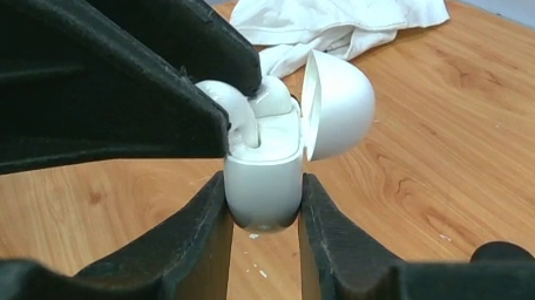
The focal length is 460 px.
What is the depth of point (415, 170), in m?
0.439
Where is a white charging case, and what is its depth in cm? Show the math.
Position in the image: (272, 128)
Edge pixels: (225, 160), (372, 119)
Size in the image = √((372 - 225)² + (160 - 119)²) = 153 px
Physical size ≈ 3.8 cm
Distance = focal length · physical size / size in the image = 460 · 3.8 / 153 = 11.4 cm
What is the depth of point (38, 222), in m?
0.437
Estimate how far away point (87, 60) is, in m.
0.096
